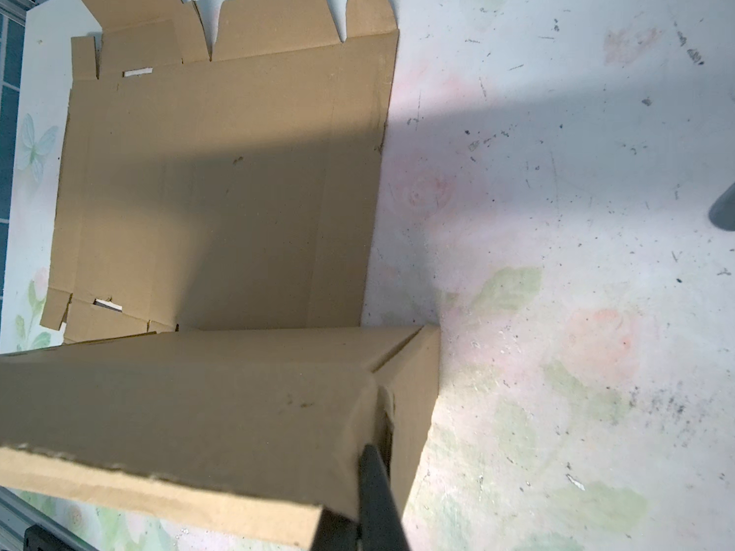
### Turning the picture 90 degrees anticlockwise into portrait, which half would hold the cardboard near (220, 182), the bottom or top?
bottom

### Scanning this image left to right, as in English, would you reach the cardboard near (220, 182) after or before the centre?
before

